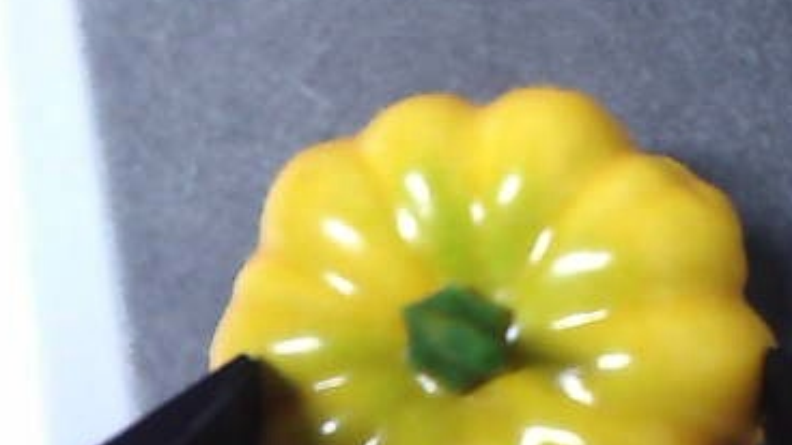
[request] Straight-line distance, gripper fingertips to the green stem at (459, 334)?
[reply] 0.016 m
